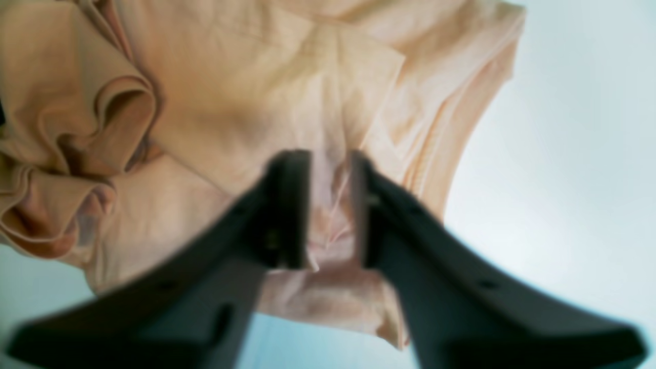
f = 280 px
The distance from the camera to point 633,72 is 14 centimetres.
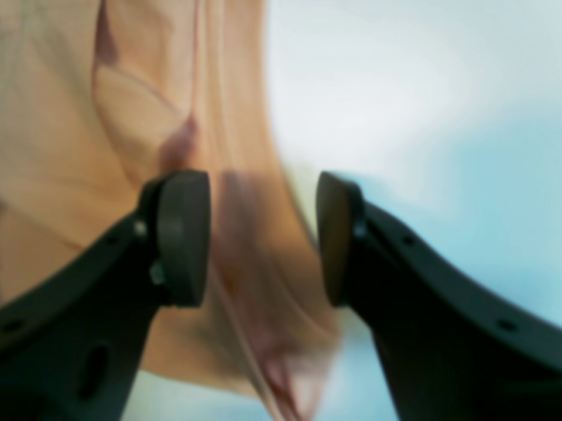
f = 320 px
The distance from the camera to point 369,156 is 9 centimetres.
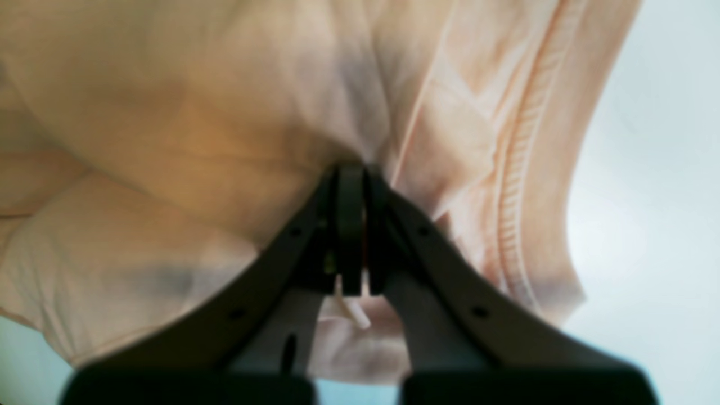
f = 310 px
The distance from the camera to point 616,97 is 10 centimetres.
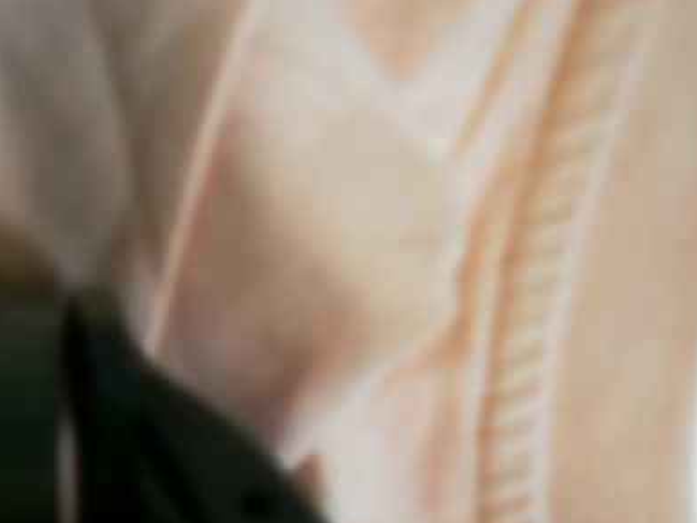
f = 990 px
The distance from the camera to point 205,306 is 10 centimetres.
